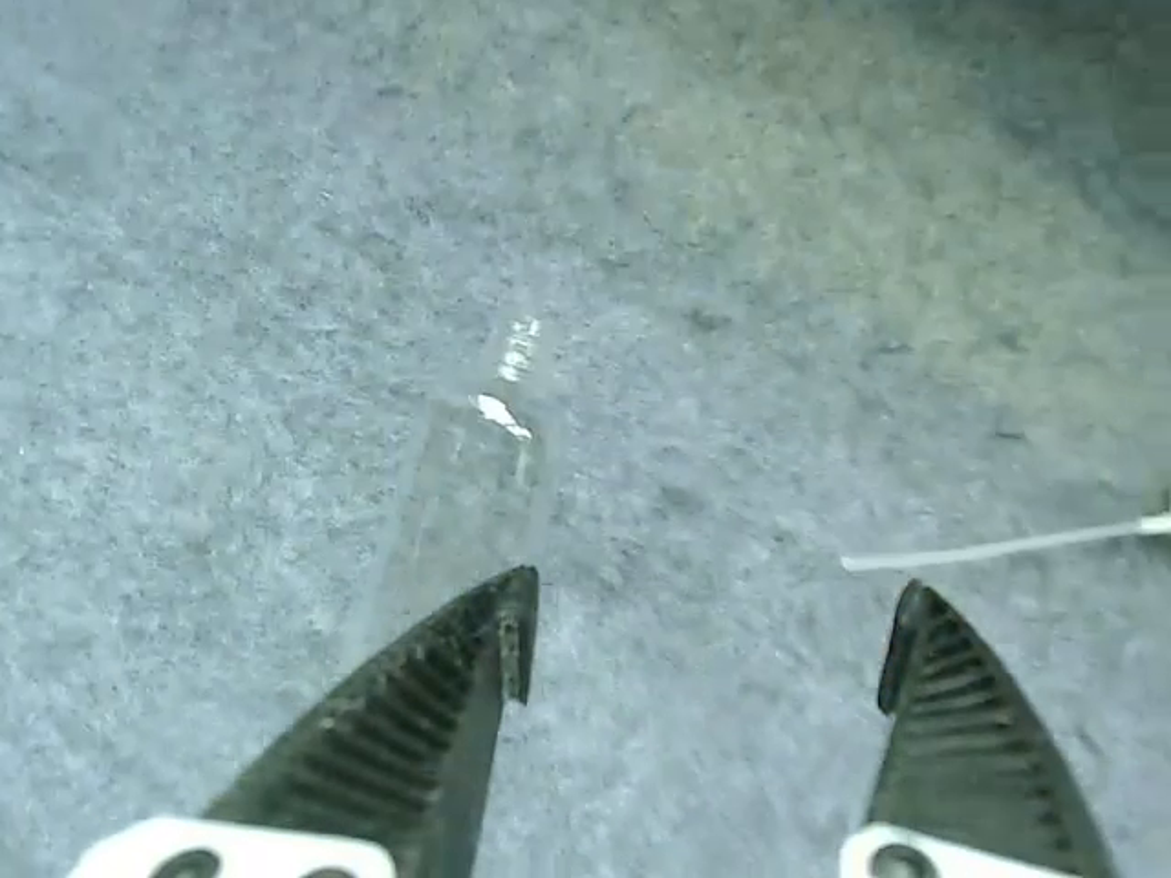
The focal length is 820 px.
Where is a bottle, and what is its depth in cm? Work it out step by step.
Pixel: (472, 498)
Opposite edges: (402, 478), (542, 531)
Apparent size = sqrt((542 - 402)**2 + (531 - 478)**2) = 150 px
Physical size ~ 4.5 cm
Depth = focal length * physical size / apparent size = 820 * 4.5 / 150 = 24.6 cm
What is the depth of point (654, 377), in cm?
24.6
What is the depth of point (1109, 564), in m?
0.236
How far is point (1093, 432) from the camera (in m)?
0.240
